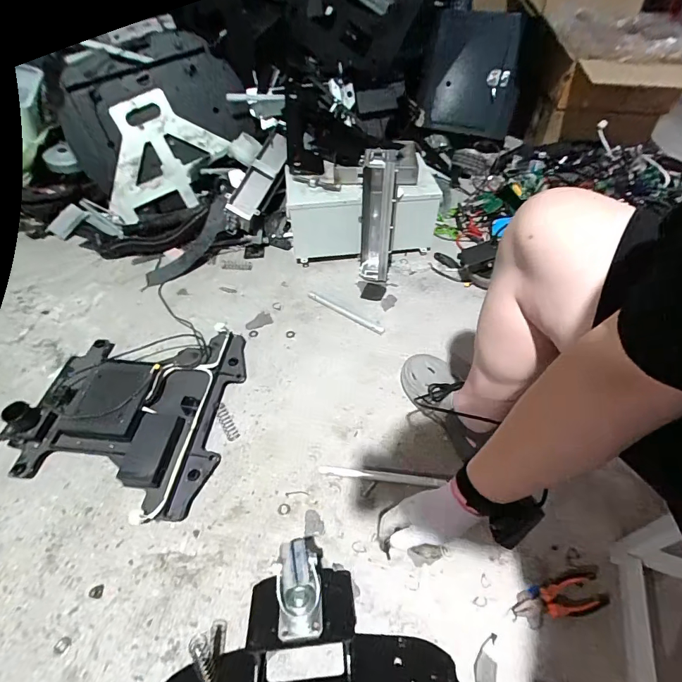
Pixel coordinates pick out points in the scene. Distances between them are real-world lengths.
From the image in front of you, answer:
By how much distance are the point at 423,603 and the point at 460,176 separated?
4.299ft

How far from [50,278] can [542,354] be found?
132.3 cm

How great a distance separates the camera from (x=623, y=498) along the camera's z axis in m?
0.75

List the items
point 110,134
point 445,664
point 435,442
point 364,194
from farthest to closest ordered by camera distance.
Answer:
point 110,134
point 364,194
point 435,442
point 445,664

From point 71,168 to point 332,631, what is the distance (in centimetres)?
140.0

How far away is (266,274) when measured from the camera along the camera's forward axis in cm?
118.9

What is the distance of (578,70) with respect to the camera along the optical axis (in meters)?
1.18

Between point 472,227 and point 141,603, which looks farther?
point 472,227

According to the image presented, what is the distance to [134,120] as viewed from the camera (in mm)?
1160

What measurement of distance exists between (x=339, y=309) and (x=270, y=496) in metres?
0.53

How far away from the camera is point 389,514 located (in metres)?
0.58

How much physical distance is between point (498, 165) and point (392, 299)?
72.9 centimetres

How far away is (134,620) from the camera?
0.67 meters

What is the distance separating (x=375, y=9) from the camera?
1.19m

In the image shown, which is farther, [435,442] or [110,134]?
[110,134]

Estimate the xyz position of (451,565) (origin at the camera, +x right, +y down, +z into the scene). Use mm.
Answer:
(196, 399, 708)

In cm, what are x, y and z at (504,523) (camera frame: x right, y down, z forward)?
(20.5, 22.8, 49.8)

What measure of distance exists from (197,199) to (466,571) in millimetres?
1222

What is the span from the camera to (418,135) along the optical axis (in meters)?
1.52

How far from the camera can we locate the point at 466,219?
1.30m

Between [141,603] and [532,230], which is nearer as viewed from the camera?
[532,230]

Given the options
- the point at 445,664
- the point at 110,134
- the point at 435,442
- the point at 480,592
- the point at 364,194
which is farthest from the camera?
the point at 110,134

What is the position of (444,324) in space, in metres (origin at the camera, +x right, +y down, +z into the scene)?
(0.280, -0.045, 1.074)
